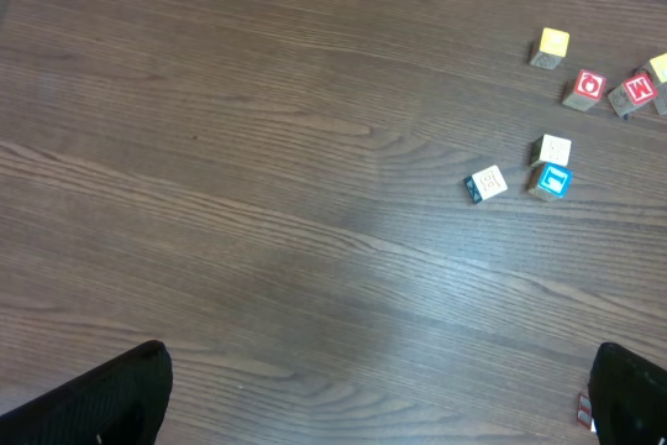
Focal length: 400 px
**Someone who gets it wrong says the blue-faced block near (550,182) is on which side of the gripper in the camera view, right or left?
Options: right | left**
left

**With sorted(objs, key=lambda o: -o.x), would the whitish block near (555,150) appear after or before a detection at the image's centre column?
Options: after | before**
before

